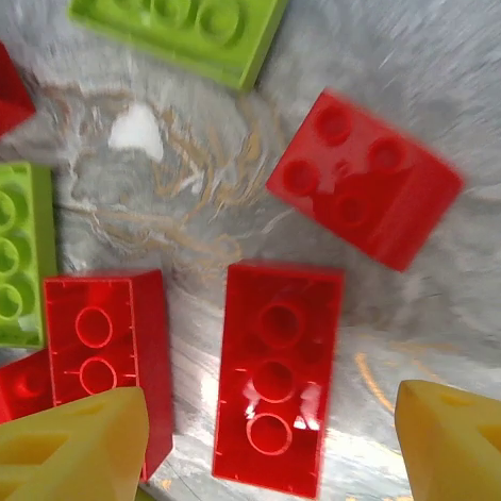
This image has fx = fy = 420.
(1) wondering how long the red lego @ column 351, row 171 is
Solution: 4.6 centimetres
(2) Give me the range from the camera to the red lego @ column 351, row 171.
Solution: 11.1 centimetres
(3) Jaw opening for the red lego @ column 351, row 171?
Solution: 3.1 centimetres
